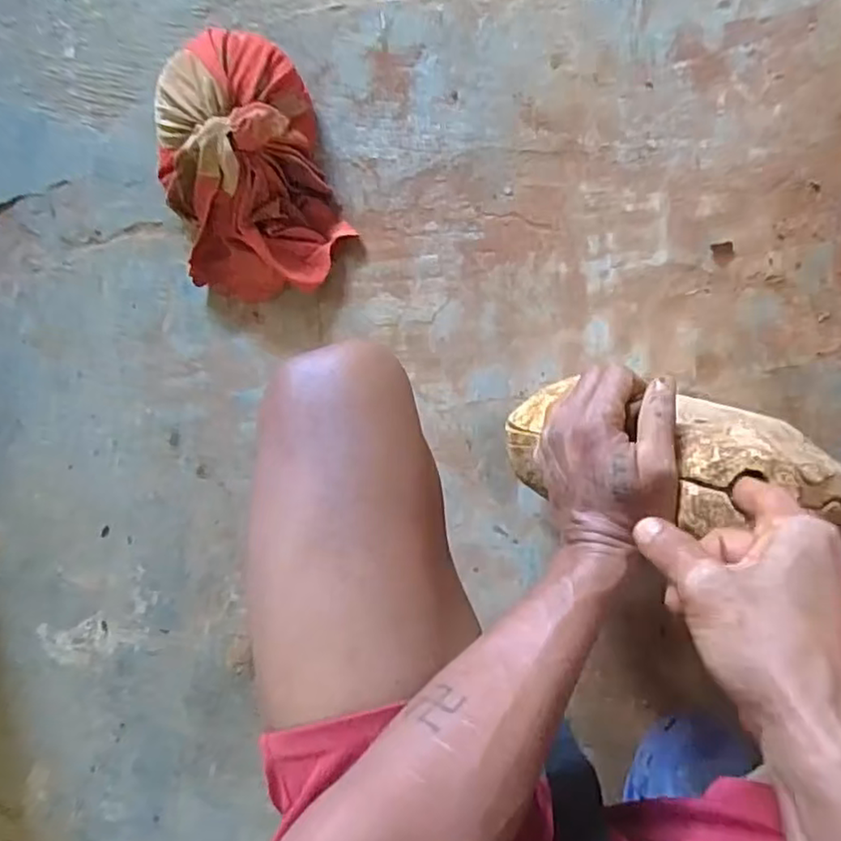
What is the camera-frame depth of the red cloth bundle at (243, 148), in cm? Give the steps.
Edges: (211, 27), (300, 290)
Actual size parallel to the image plane ≈ 28.3 cm
Size in pixels = √((300 − 211)² + (290 − 27)²) = 278 px
Focal length ≈ 640 px
Depth = focal length × actual size / size in pixels = 640 × 28.3 / 278 = 65.2 cm
